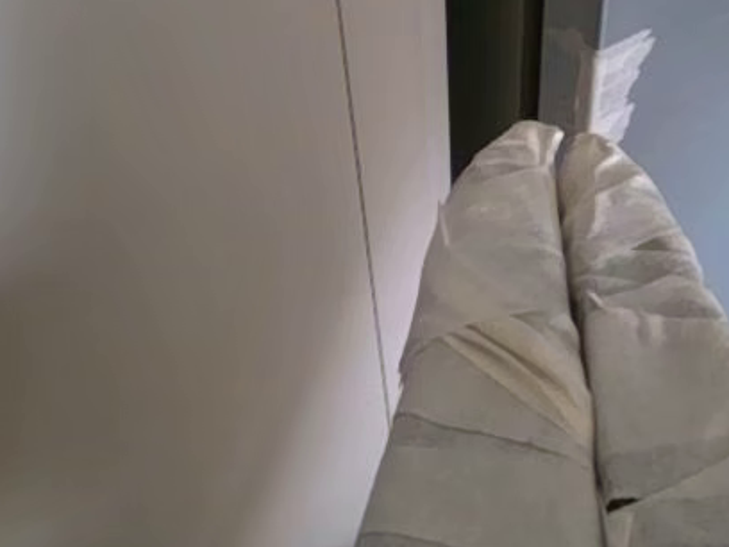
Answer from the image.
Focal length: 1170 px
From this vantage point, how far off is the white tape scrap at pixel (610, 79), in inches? 24.4 in
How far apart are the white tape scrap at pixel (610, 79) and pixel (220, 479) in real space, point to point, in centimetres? 39.6 cm
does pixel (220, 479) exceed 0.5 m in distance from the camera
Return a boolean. true
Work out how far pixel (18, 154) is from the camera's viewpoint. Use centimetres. 52.5 cm
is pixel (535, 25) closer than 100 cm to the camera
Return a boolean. true
